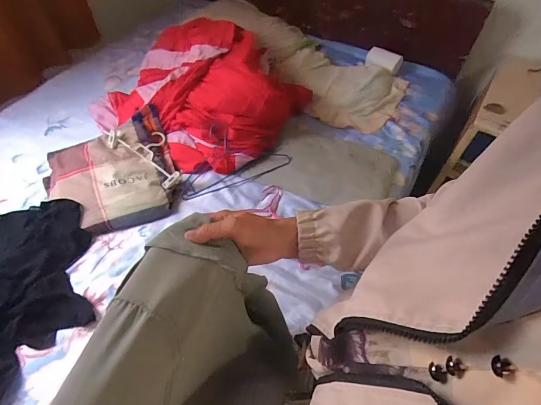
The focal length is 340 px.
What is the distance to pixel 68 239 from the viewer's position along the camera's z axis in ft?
3.17

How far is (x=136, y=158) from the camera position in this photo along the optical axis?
1091 millimetres

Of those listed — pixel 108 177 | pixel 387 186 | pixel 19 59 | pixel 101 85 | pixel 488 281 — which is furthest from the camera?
pixel 19 59

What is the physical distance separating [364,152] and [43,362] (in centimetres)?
110.1

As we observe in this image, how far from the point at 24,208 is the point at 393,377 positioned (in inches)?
46.05

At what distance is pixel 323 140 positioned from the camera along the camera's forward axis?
1204 millimetres

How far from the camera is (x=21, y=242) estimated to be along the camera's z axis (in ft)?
3.16

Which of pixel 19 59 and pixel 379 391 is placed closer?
pixel 379 391

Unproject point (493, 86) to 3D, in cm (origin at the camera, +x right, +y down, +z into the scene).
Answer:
(95.6, -49.9, 146.3)

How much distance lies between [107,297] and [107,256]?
0.401 feet

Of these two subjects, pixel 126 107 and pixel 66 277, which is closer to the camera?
pixel 66 277

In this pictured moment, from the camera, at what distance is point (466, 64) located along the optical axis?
57.80 inches

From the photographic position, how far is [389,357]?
250 mm

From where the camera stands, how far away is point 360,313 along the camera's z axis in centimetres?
26.0

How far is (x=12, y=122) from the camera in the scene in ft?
4.17

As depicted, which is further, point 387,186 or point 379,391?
point 387,186

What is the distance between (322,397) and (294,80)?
1280mm

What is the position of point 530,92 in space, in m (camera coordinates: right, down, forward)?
(1.080, -0.459, 1.417)

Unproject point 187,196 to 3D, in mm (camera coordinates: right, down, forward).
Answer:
(-261, -19, 1075)

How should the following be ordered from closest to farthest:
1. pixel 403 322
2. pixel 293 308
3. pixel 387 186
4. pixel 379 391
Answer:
pixel 403 322
pixel 379 391
pixel 293 308
pixel 387 186

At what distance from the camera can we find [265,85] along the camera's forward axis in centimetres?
109.0

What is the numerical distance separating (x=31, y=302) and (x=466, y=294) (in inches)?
39.99

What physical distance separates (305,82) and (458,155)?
65.5cm
